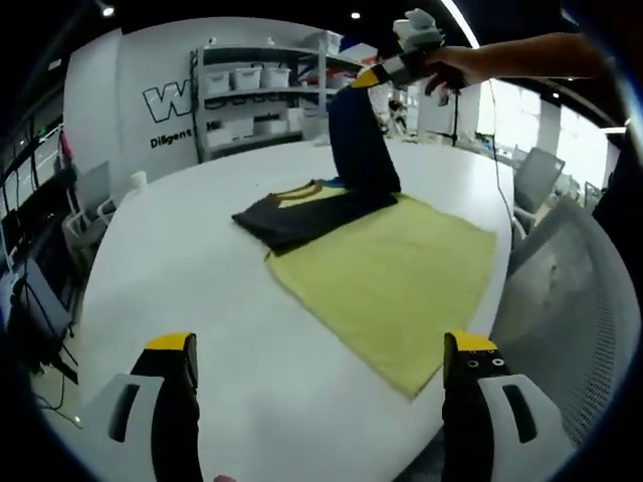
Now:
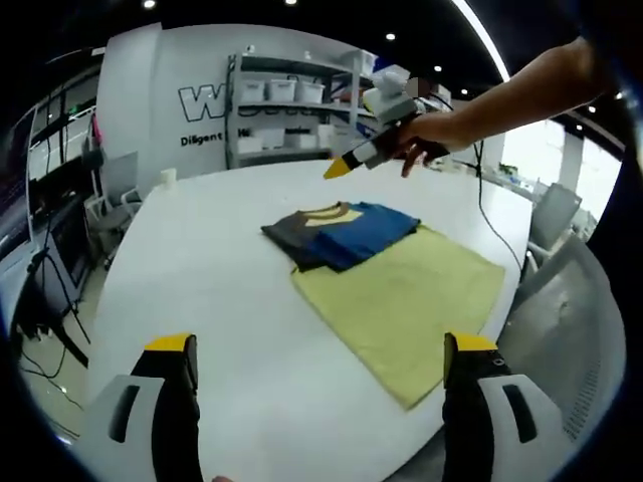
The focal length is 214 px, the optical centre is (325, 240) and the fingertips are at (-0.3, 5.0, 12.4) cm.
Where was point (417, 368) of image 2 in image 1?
[413, 353]
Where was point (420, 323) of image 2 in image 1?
[409, 302]
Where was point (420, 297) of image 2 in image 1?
[407, 271]
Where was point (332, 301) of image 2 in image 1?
[310, 284]
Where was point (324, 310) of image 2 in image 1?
[302, 295]
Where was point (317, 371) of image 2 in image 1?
[303, 364]
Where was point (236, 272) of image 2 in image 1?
[210, 266]
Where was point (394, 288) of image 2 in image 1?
[376, 264]
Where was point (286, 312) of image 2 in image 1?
[264, 303]
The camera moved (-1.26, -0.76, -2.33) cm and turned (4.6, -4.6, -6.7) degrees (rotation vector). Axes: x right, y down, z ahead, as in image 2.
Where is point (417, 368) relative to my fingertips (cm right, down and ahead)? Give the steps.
Same point in image 1: (413, 353)
Lens distortion: too large to triangulate
Estimated depth ≈ 18.1 cm
Right of the camera ≈ 9.7 cm
Down from the camera ≈ 13.5 cm
Offset = (right, down, depth) − fingertips = (9.7, 13.5, 18.1) − (-0.3, 5.0, 12.4) = (10.0, 8.5, 5.7) cm
Between the fingers? no
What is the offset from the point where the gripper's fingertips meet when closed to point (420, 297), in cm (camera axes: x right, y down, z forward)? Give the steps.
Same point in image 1: (407, 271)
Lens distortion: small
Corrected for the turn = (407, 271) rotated by (-4.6, 4.6, 6.7) degrees = (423, 301)
Disparity in y = 301 − 297 = 4 px, too small to triangulate
Estimated depth ≈ 27.7 cm
Right of the camera ≈ 13.5 cm
Down from the camera ≈ 8.2 cm
Offset = (right, down, depth) − fingertips = (13.5, 8.2, 27.7) − (-0.3, 5.0, 12.4) = (13.8, 3.2, 15.3) cm
Between the fingers? no
